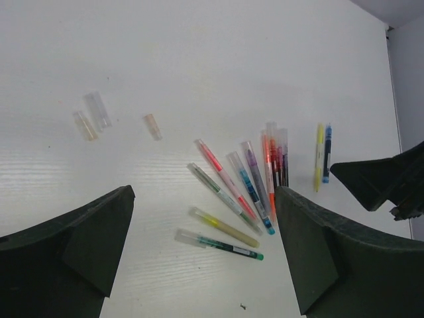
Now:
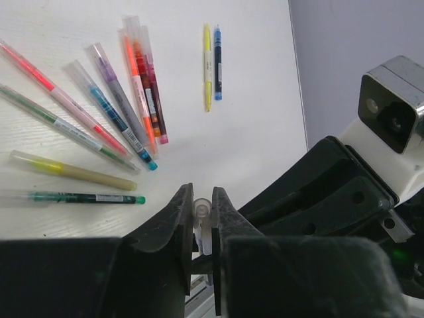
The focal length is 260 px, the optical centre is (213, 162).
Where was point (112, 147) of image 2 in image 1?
[247, 213]
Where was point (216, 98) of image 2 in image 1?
[323, 181]
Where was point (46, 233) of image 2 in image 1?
[200, 267]
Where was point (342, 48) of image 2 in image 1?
out of view
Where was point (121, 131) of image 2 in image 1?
[254, 202]
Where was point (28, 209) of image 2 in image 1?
[195, 247]
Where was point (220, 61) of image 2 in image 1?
[329, 152]
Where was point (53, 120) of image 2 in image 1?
[217, 190]
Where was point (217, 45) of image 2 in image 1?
[328, 139]
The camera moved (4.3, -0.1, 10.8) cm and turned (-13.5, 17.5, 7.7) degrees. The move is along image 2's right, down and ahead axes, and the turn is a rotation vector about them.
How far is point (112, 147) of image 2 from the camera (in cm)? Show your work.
Same point in image 1: (247, 213)
Lens distortion: small
With the camera's turn undone = (247, 213) rotated by (13.5, -17.5, -7.7) degrees = (169, 151)
Disparity in x = 169 - 112 = 57 px
Pixels from centre = 169 - 213 = -44 px
Depth = (focal length * move right - pixels from centre * move ahead) / disparity = (260 * 4.3 - (-44) * 10.8) / 57 = (1118 - (-475.2)) / 57 = 1593.2 / 57 = 28.0 cm
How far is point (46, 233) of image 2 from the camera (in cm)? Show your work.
Same point in image 1: (200, 267)
Lens distortion: small
With the camera's turn undone = (200, 267) rotated by (13.5, -17.5, -7.7) degrees = (131, 210)
Disparity in x = 131 - 46 = 85 px
Pixels from centre = 131 - 213 = -82 px
Depth = (focal length * move right - pixels from centre * move ahead) / disparity = (260 * 4.3 - (-82) * 10.8) / 85 = (1118 - (-885.6)) / 85 = 2003.6 / 85 = 23.6 cm
